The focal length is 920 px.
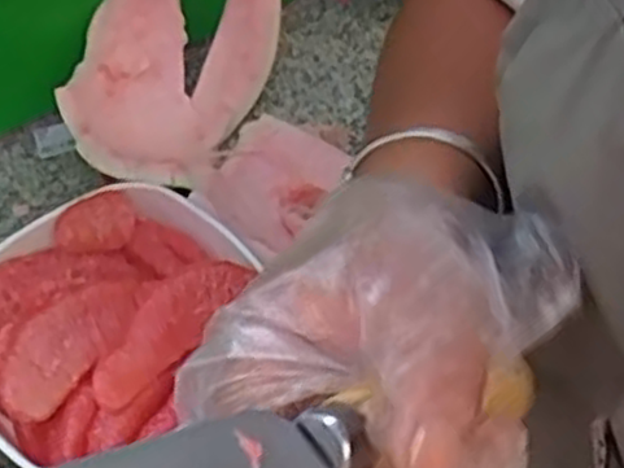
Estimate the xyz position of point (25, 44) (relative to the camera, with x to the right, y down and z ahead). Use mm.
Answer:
(-202, -134, 638)

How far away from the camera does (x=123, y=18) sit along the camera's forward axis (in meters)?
0.601

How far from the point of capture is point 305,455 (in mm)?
201

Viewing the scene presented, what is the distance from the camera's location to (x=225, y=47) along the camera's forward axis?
0.626m

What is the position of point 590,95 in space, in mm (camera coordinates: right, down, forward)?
(70, -35, 235)

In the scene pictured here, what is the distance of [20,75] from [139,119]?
114mm

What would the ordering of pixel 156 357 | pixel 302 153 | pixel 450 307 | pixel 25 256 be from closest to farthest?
pixel 450 307 → pixel 156 357 → pixel 25 256 → pixel 302 153

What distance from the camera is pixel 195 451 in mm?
179

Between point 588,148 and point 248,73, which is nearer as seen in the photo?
point 588,148

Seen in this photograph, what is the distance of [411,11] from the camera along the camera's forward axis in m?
0.399

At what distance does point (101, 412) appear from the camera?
0.454 m

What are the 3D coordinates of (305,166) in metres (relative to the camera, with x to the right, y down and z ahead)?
(-0.004, -0.043, 0.582)

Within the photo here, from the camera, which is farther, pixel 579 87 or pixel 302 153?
pixel 302 153

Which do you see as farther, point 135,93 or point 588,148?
point 135,93

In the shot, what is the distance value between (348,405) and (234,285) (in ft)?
0.903

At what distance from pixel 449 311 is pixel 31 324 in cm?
30.8

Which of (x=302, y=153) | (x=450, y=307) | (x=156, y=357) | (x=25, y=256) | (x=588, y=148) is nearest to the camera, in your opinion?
(x=450, y=307)

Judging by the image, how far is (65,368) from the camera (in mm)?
459

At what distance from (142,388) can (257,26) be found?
0.274 meters

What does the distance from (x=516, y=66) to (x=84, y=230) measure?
1.037 feet

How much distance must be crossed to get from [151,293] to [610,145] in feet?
0.992

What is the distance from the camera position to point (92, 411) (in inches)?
17.94

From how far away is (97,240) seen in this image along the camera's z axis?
521 mm
